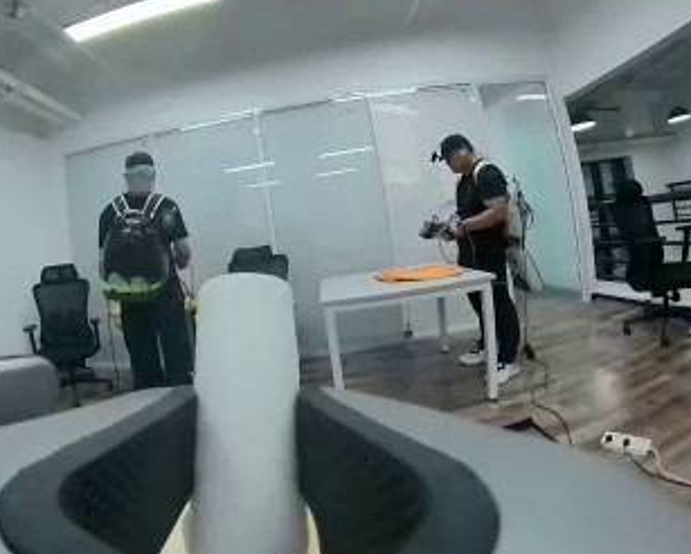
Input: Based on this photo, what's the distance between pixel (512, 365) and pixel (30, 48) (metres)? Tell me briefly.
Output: Roughly 5.00m.
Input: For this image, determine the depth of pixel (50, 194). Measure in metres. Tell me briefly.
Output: 2.56m from the camera.
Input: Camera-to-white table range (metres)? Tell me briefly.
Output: About 1.95m from the camera.
